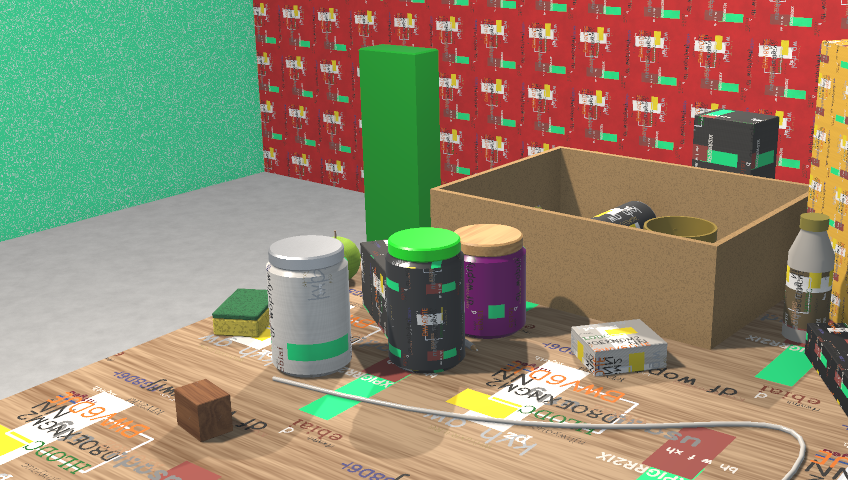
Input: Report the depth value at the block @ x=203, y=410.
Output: About 40.0 in
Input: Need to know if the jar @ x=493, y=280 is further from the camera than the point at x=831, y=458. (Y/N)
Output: Y
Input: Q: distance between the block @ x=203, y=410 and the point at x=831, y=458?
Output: About 22.5 in
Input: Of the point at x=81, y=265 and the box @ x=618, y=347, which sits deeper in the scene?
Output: The point at x=81, y=265
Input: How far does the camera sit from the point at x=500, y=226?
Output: About 50.0 in
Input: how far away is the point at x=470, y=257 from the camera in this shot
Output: About 47.9 in
